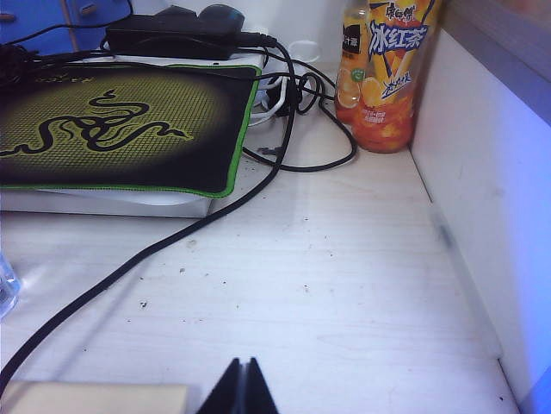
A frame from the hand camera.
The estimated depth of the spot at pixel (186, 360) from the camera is 9.3 inches.
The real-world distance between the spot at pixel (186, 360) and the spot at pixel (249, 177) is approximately 8.0 inches.
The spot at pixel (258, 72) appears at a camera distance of 17.5 inches.
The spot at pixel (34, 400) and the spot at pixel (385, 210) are 11.3 inches apart.
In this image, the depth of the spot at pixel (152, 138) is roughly 12.7 inches.
